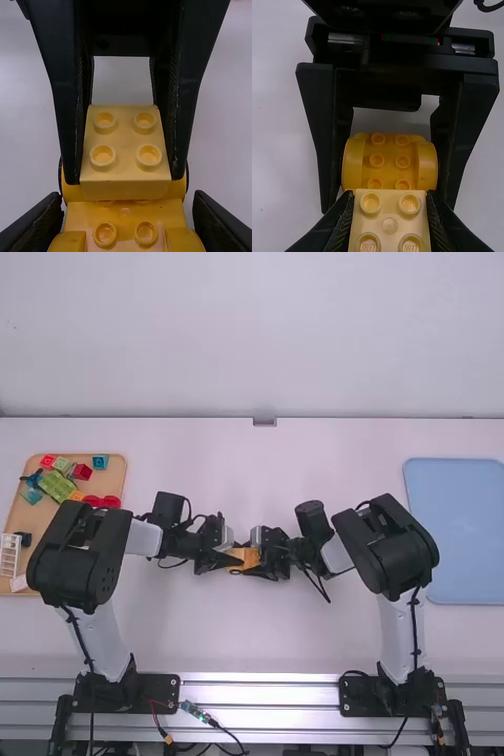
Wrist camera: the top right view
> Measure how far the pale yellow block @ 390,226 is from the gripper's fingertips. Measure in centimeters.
The gap is 1.2 cm.
